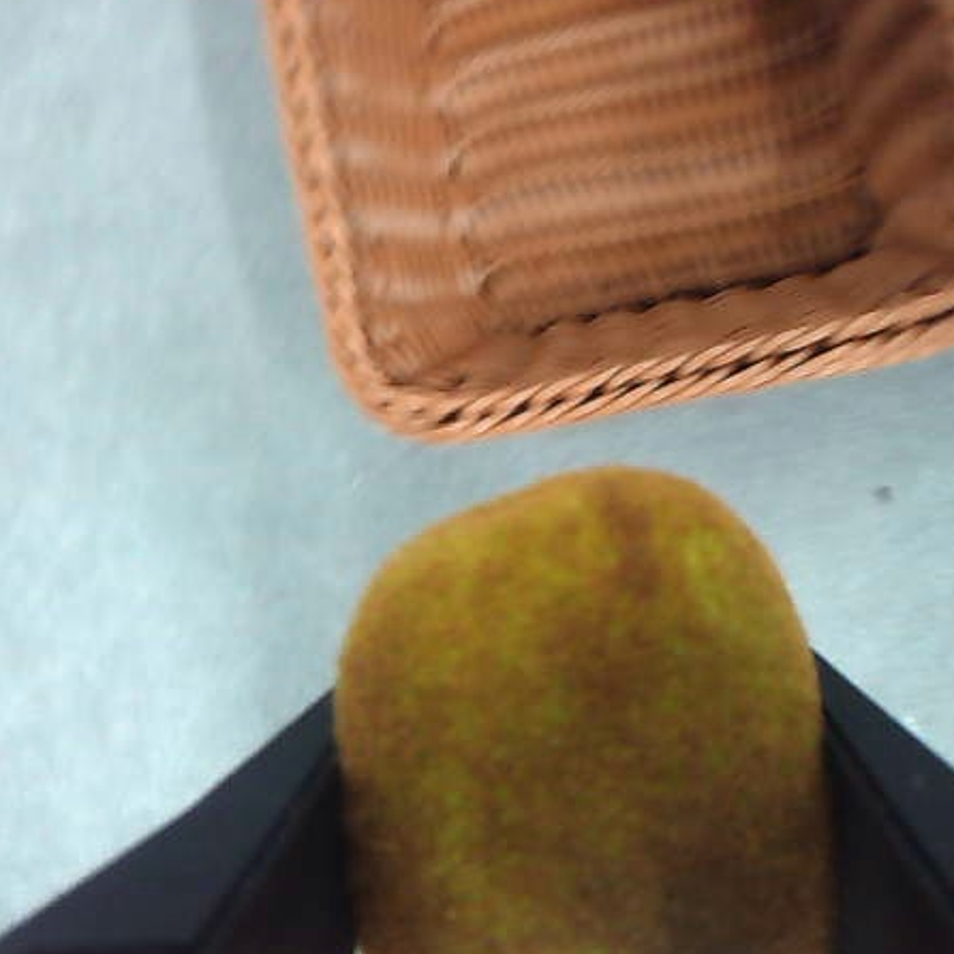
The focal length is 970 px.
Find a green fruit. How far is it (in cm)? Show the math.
Pixel: (582, 706)
Edges: (339, 731), (820, 709)
Apparent span = √((820 − 339)² + (731 − 709)²) = 482 px
Physical span ≈ 4.6 cm
Depth = focal length × physical span ÷ apparent span = 970 × 4.6 ÷ 482 = 9.3 cm
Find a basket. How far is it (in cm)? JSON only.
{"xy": [614, 172], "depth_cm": 32.1}
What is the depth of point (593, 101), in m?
0.322
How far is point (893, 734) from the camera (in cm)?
9.8
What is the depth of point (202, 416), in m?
0.361
